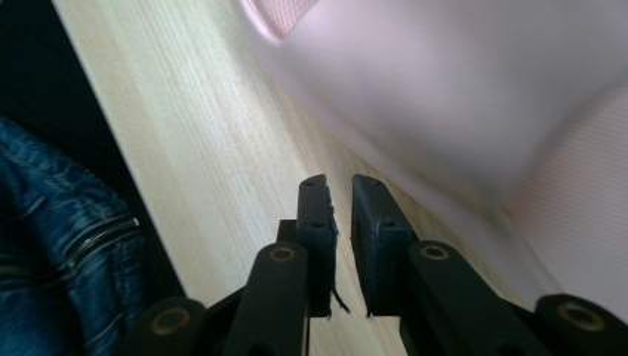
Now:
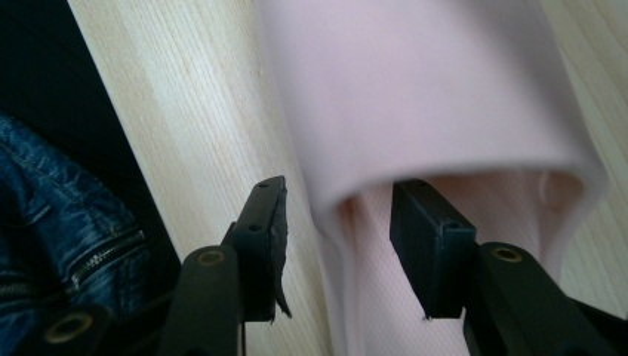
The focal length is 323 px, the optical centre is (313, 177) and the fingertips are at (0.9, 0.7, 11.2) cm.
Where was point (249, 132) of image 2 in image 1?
[236, 141]
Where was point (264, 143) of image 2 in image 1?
[250, 150]
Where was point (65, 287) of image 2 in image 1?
[64, 273]
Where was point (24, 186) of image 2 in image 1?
[18, 180]
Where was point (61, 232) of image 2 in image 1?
[54, 219]
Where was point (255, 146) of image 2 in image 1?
[242, 153]
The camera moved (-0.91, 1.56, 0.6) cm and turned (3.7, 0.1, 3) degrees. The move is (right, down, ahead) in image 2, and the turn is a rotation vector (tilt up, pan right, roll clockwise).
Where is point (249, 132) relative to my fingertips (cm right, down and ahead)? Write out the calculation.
Match in image 1: (236, 141)
Lens distortion: small
With the camera's turn undone = (236, 141) rotated by (-3.7, -0.1, -3) degrees = (235, 166)
Disparity in y = 166 − 132 = 34 px
Pixels from centre = 166 − 177 = -11 px
Depth = (focal length × move down − pixels from centre × move ahead) ÷ disparity = (323 × 1.56 − (-11) × 0.6) ÷ 34 = (503.88 − (-6.6)) ÷ 34 = 510.48 ÷ 34 = 15.0 cm
Right of the camera = (x − centre x) × depth ÷ focal length = (249 − 313) × 15.0 ÷ 323 = -3.0 cm
Down from the camera = (y − centre y) × depth ÷ focal length = (132 − 177) × 15.0 ÷ 323 = -2.1 cm
From the fingertips = (right, down, depth) − fingertips = (-3.0, -2.1, 15.0) − (0.9, 0.7, 11.2) = (-3.9, -2.8, 3.8) cm
Would closing now pinch that exact spot? no
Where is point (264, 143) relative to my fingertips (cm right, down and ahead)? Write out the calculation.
Match in image 1: (250, 150)
Lens distortion: small
With the camera's turn undone = (250, 150) rotated by (-3.7, -0.1, -3) degrees = (249, 174)
Disparity in y = 174 − 143 = 31 px
Pixels from centre = 174 − 177 = -3 px
Depth = (focal length × move down − pixels from centre × move ahead) ÷ disparity = (323 × 1.56 − (-3) × 0.6) ÷ 31 = (503.88 − (-1.8)) ÷ 31 = 505.68 ÷ 31 = 16.3 cm
Right of the camera = (x − centre x) × depth ÷ focal length = (264 − 313) × 16.3 ÷ 323 = -2.5 cm
Down from the camera = (y − centre y) × depth ÷ focal length = (143 − 177) × 16.3 ÷ 323 = -1.7 cm
From the fingertips = (right, down, depth) − fingertips = (-2.5, -1.7, 16.3) − (0.9, 0.7, 11.2) = (-3.4, -2.4, 5.1) cm
Would closing now pinch that exact spot? no
